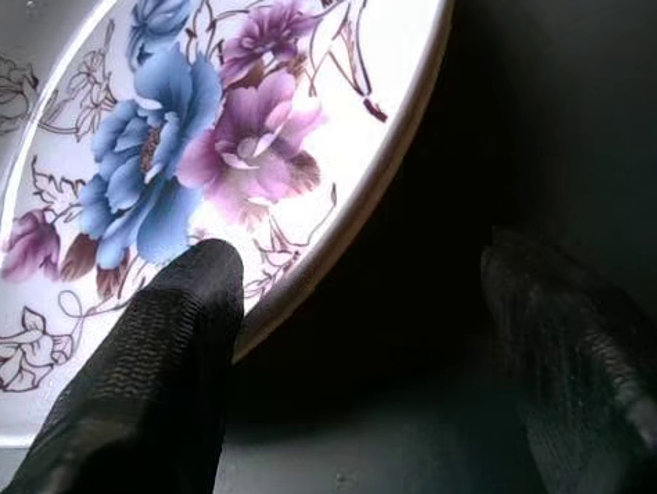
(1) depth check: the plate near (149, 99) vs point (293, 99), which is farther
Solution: the plate near (149, 99)
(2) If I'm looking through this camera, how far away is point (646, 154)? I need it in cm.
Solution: 10.9 cm
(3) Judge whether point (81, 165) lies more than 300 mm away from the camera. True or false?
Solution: false
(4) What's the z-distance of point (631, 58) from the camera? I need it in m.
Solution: 0.117 m
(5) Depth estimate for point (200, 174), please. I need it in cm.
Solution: 15.5 cm
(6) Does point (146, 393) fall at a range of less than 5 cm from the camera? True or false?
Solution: false
